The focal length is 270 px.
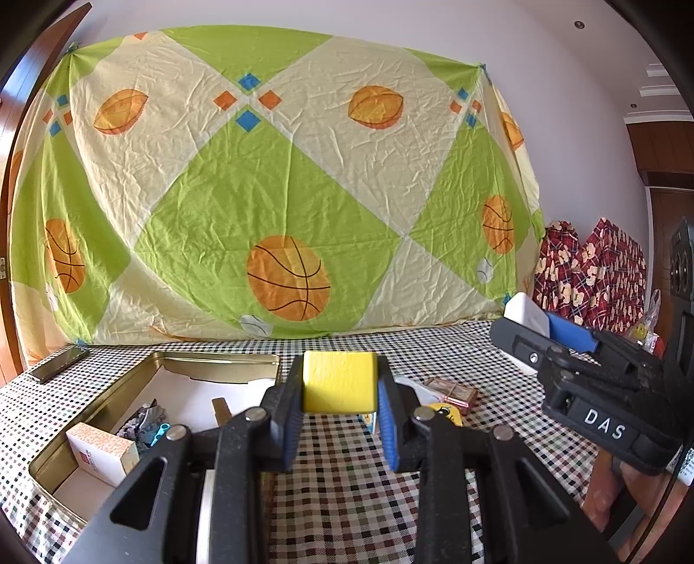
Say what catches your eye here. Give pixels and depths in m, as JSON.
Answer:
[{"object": "hanging basketball sheet", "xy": [277, 195], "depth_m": 0.444}, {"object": "checked table", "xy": [347, 486], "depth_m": 0.181}]

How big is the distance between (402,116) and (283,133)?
0.899 feet

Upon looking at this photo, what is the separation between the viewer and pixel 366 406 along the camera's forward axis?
0.096 meters

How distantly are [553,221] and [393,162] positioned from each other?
67.1cm

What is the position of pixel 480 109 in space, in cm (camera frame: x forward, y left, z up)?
(53.5, -40.3, 53.1)

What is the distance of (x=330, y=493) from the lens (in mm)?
173

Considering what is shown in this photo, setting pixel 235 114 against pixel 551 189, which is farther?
pixel 551 189

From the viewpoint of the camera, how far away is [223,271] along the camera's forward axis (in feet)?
1.447

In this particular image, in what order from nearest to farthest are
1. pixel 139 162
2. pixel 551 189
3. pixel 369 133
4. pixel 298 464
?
1. pixel 298 464
2. pixel 139 162
3. pixel 369 133
4. pixel 551 189

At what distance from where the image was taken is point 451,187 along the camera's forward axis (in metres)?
0.544

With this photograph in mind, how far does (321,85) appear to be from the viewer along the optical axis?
42.2 centimetres

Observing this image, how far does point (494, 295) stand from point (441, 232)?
243 mm

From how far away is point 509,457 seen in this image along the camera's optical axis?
5.3 cm

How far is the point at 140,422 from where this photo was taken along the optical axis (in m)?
0.179

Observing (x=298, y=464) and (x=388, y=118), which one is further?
(x=388, y=118)

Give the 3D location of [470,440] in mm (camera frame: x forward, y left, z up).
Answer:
(68, -42, -46)

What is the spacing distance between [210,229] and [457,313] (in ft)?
1.868

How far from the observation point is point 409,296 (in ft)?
1.829
